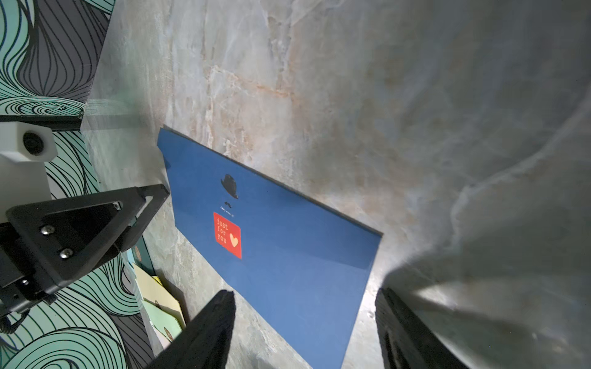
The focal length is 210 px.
Is the dark blue envelope still farther away than 6 centimetres along the line the tool tip is pointing? True or false?
Answer:
False
Estimate how far the dark blue envelope sits to the left or right of the gripper tips. Answer in centimetres.
Answer:
Just about 0.1 centimetres to the left.
